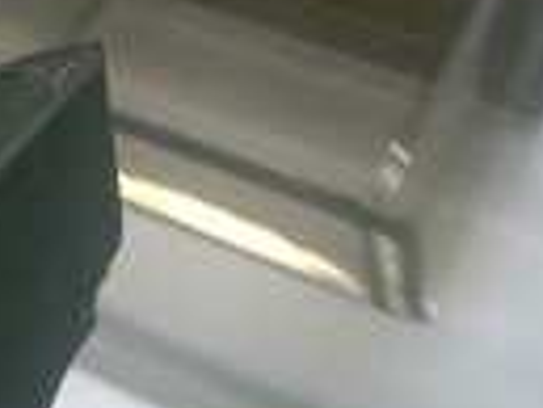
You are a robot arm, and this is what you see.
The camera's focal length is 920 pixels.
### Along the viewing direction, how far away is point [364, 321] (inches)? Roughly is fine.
About 7 inches

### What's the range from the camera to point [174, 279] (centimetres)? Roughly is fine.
About 18 centimetres

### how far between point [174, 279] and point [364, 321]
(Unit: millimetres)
About 37 millimetres

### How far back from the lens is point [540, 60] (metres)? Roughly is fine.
About 0.17 metres

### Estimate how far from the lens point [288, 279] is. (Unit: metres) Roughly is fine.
About 0.17 metres

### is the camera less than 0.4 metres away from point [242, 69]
Yes

